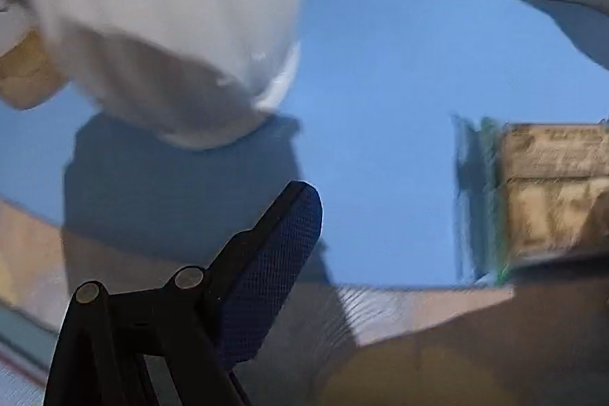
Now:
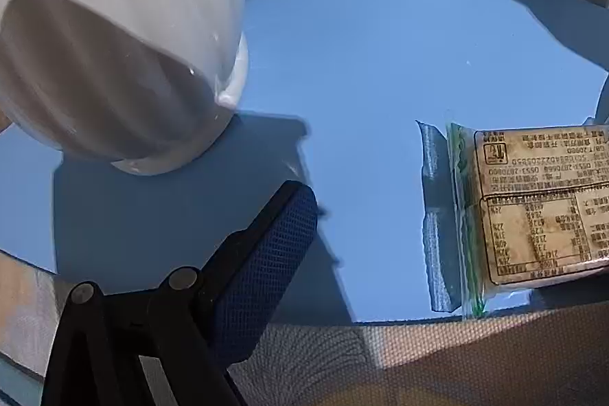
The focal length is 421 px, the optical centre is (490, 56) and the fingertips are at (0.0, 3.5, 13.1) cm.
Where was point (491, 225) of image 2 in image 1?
[515, 203]
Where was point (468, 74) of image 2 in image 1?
[498, 75]
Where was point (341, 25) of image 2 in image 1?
[386, 24]
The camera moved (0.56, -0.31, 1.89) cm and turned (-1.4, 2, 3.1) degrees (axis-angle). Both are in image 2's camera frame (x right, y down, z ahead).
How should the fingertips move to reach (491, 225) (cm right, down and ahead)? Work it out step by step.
Same point in image 1: (515, 203)
Lens distortion: small
Corrected for the turn = (515, 203) rotated by (1.4, -2, -3.1) degrees = (508, 190)
Disparity in y = 190 - 225 = -35 px
Pixels from centre = 190 - 56 = 134 px
Depth = (focal length * move down - pixels from centre * move ahead) / disparity = (421 * (-0.31) - 134 * 1.89) / (-35) = (-130.51 - 253.26) / (-35) = -383.77 / (-35) = 11.0 cm
Right of the camera ≈ 0.0 cm
Down from the camera ≈ 4.7 cm
From the fingertips = (right, down, depth) - fingertips = (0.0, 4.7, 11.0) - (0.0, 3.5, 13.1) = (0.0, 1.2, -2.1) cm
Between the fingers? yes
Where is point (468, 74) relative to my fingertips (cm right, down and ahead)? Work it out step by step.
Same point in image 1: (498, 75)
Lens distortion: small
Corrected for the turn = (498, 75) rotated by (1.4, -2, -3.1) degrees = (484, 65)
Disparity in x = 484 - 468 = 16 px
Pixels from centre = 484 - 490 = -6 px
Depth = (focal length * move right - pixels from centre * move ahead) / disparity = (421 * 0.56 - (-6) * 1.89) / 16 = (235.76 - (-11.34)) / 16 = 247.1 / 16 = 15.4 cm
Right of the camera = (x - centre x) * depth / focal length = (468 - 490) * 15.4 / 421 = -0.8 cm
Down from the camera = (y - centre y) * depth / focal length = (74 - 56) * 15.4 / 421 = 0.7 cm
From the fingertips = (right, down, depth) - fingertips = (-0.8, 0.7, 15.4) - (0.0, 3.5, 13.1) = (-0.8, -2.8, 2.3) cm
Between the fingers? no
